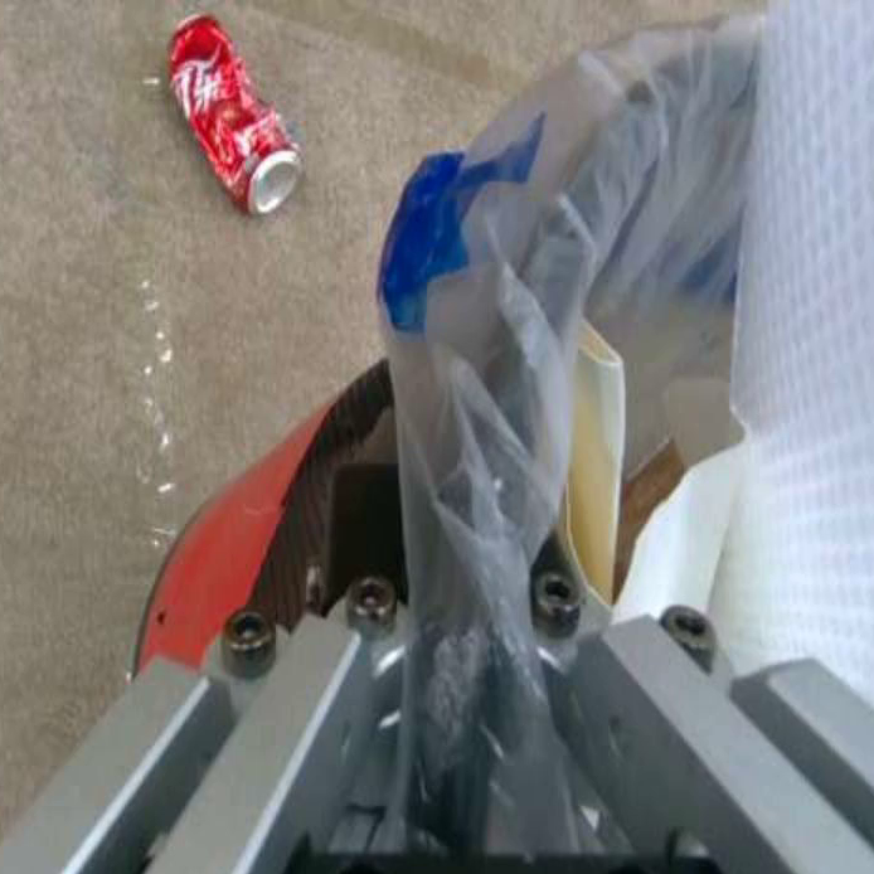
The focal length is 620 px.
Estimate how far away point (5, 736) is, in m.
0.369
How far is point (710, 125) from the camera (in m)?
0.129
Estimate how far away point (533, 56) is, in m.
0.787
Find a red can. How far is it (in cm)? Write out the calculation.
Location: (233, 112)
Opposite edges: (194, 136), (258, 97)
Size in pixels = sqrt((258 - 194)**2 + (136 - 97)**2) = 75 px
Physical size ~ 6.1 cm
Distance = focal length * physical size / size in pixels = 620 * 6.1 / 75 = 50.4 cm
